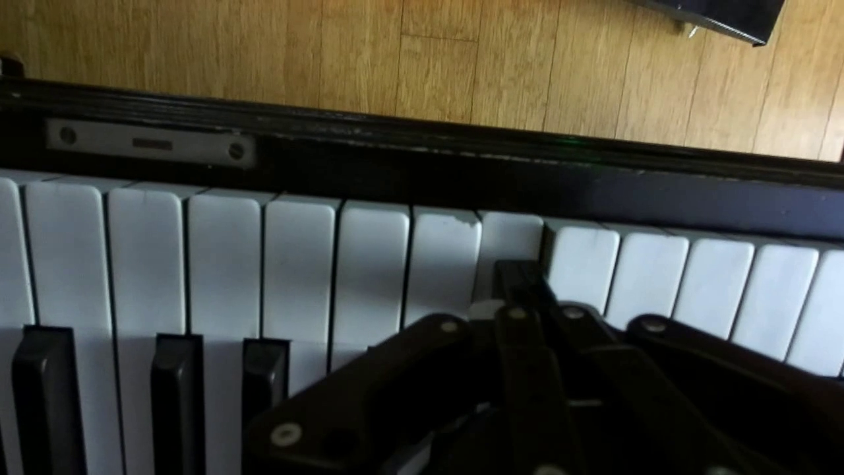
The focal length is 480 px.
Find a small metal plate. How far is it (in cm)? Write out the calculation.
Position in the image: (74, 136)
Edges: (47, 132), (254, 152)
Size in pixels = √((254 − 47)² + (152 − 132)²) = 208 px
Actual size ≈ 6.8 cm
Distance from the camera = focal length × actual size / size in pixels = 480 × 6.8 / 208 = 15.7 cm
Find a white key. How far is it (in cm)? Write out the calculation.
Position in the image: (446, 228)
Edges: (409, 266), (475, 272)
Size in pixels = √((475 − 409)² + (272 − 266)²) = 66 px
Actual size ≈ 2.2 cm
Distance from the camera = focal length × actual size / size in pixels = 480 × 2.2 / 66 = 16.0 cm
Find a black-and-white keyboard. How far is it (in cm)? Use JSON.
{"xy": [139, 261], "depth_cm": 15.2}
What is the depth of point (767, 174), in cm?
18.0
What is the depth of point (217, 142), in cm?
16.4
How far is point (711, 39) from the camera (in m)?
0.857
